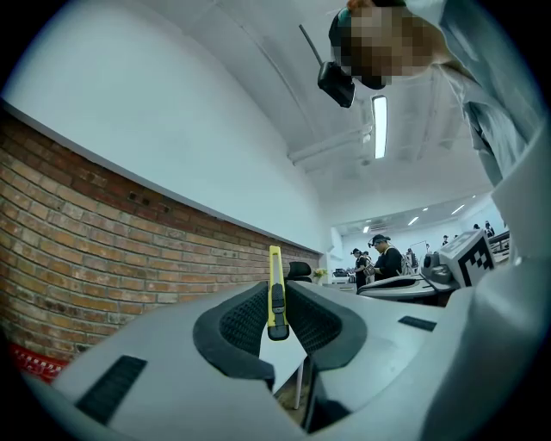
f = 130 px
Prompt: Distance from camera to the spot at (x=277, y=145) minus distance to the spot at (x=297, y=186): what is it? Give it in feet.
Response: -1.1 feet.

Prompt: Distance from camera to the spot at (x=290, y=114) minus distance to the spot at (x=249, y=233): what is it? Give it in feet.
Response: 1.7 feet.

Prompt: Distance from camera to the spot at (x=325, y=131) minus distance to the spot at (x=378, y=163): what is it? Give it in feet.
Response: -2.1 feet.

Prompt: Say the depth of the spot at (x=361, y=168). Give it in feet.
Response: 8.6 feet.

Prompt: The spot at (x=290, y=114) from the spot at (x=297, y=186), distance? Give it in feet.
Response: 3.8 feet.

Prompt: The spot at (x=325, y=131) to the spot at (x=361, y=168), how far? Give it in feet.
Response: 4.7 feet.

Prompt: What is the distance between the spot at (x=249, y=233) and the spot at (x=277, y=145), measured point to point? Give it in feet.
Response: 4.6 feet.

